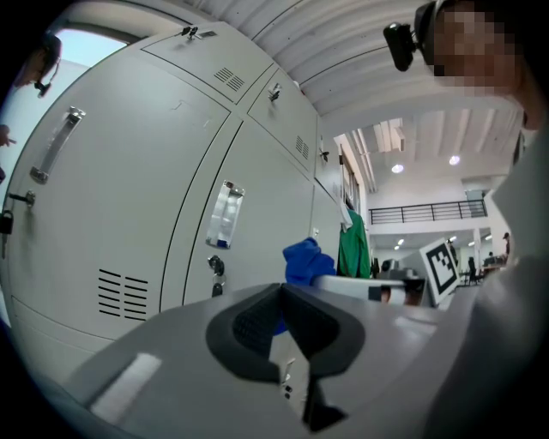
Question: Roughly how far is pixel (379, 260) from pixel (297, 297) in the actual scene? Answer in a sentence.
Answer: Pixel (297, 297) lies at a distance from pixel (379, 260) of about 760.8 centimeters.

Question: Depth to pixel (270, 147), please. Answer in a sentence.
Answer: From the look of it, pixel (270, 147) is 28.4 centimeters from the camera.

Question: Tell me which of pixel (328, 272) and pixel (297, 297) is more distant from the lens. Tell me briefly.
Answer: For pixel (328, 272) versus pixel (297, 297), the deeper object is pixel (328, 272).

